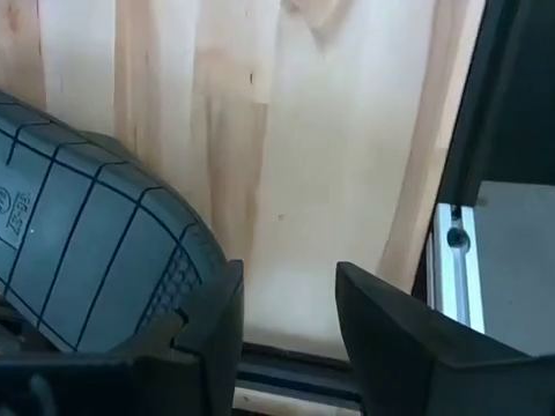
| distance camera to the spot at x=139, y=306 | 157 mm |
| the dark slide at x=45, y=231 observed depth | 164 mm |
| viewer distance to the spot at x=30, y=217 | 165 mm |
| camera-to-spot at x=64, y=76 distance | 206 mm |
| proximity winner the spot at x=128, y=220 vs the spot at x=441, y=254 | the spot at x=128, y=220 |
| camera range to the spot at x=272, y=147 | 207 mm |
